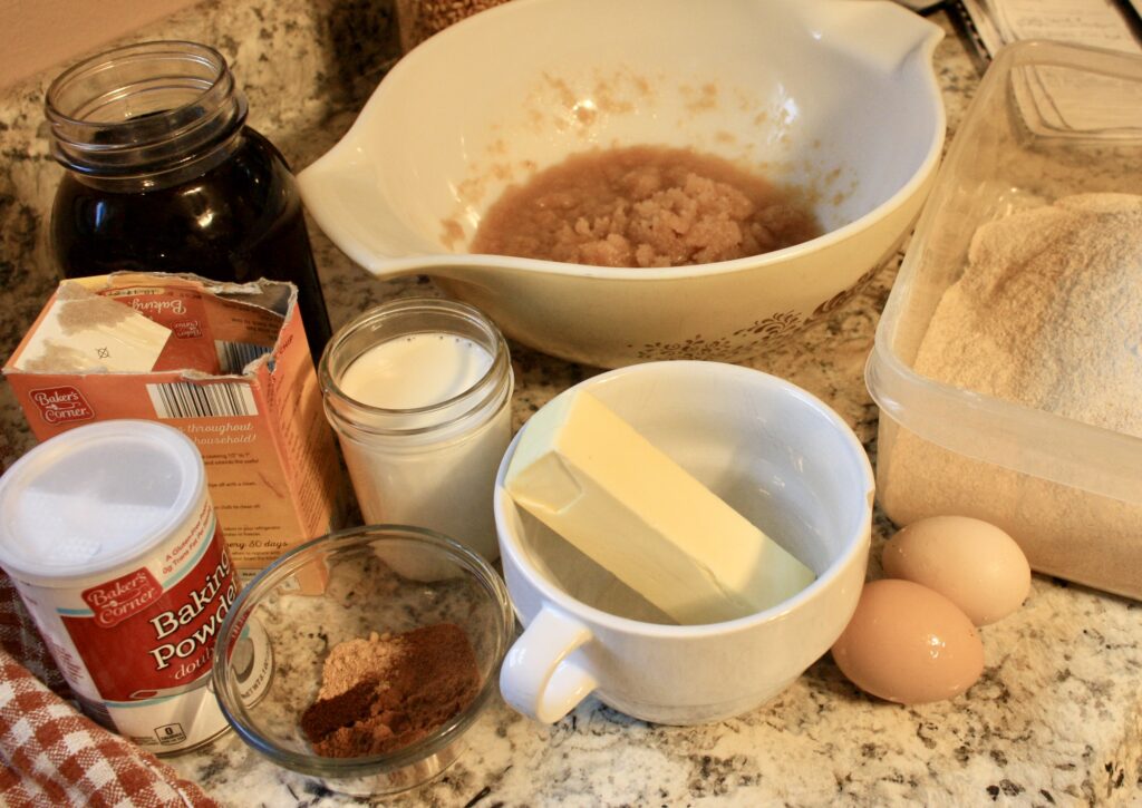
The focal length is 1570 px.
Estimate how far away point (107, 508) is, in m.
0.520
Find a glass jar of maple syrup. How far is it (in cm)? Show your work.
Location: (174, 177)
Opposite edges: (59, 77), (329, 328)
Span in pixels = sqrt((329 - 59)^2 + (328 - 77)^2) = 369 px
Real span: about 13.7 cm
Depth = focal length * real span / span in pixels = 1570 * 13.7 / 369 = 58.3 cm
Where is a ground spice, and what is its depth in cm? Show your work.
Location: (390, 690)
Opposite edges: (306, 732), (473, 651)
Span in pixels = sqrt((473 - 306)^2 + (732 - 651)^2) = 186 px
Real span: about 6.7 cm
Depth = focal length * real span / span in pixels = 1570 * 6.7 / 186 = 56.6 cm
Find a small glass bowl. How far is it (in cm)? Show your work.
Location: (346, 612)
Opposite edges: (230, 721), (485, 562)
Span in pixels = sqrt((485 - 230)^2 + (721 - 562)^2) = 301 px
Real span: about 11.4 cm
Depth = focal length * real span / span in pixels = 1570 * 11.4 / 301 = 59.5 cm
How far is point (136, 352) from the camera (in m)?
0.562
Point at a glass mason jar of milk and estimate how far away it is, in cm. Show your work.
Location: (422, 415)
Opposite edges: (396, 300), (448, 535)
Span in pixels = sqrt((448 - 396)^2 + (535 - 300)^2) = 241 px
Real span: about 9.2 cm
Depth = focal length * real span / span in pixels = 1570 * 9.2 / 241 = 59.9 cm
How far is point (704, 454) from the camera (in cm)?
60.6
